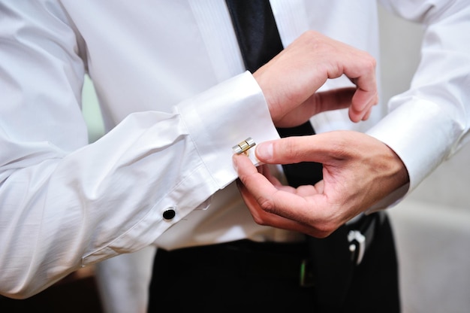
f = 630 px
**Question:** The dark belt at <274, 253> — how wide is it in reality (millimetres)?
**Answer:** Approximately 39 mm.

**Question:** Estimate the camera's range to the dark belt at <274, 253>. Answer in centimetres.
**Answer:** Maybe 71.5 cm.

